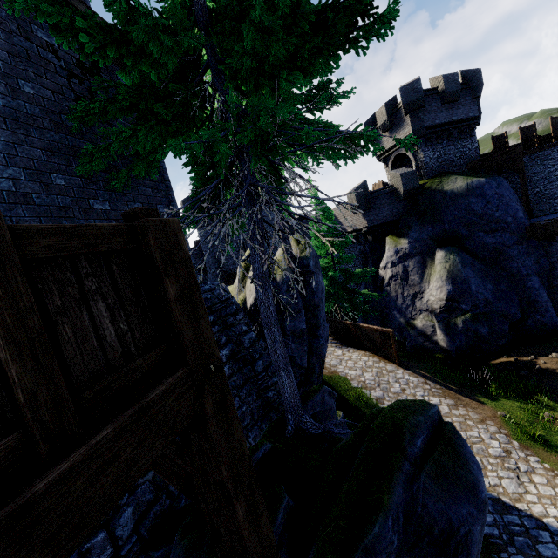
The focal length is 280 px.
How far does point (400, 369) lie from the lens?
14203 mm

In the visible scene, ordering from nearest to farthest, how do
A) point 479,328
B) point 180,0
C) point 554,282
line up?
point 180,0 < point 479,328 < point 554,282

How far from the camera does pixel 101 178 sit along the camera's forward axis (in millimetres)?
5500

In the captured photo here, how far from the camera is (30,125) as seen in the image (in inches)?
176

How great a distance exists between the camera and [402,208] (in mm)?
20766

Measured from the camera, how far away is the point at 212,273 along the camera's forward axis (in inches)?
1436

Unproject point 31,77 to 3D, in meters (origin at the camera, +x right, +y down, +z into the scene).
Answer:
(-4.12, -3.36, 4.65)

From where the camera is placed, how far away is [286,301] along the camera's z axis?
8.34 m

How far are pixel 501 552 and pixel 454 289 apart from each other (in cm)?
1240

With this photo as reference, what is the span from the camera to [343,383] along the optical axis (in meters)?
13.4

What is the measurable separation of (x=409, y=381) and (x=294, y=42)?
13791 mm

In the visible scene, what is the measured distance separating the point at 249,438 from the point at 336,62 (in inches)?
293

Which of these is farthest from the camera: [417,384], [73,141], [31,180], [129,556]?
[417,384]

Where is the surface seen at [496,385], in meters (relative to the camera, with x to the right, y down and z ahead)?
(10.03, 4.92, 12.86)

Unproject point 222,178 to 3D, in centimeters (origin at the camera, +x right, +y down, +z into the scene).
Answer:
(-87, -155, 429)

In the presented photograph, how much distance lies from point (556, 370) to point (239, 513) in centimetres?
1678

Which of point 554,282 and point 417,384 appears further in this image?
point 554,282

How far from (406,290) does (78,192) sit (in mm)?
18707

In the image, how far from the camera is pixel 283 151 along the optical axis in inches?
146

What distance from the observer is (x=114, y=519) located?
3.73m

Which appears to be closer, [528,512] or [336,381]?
[528,512]

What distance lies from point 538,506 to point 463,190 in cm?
1715
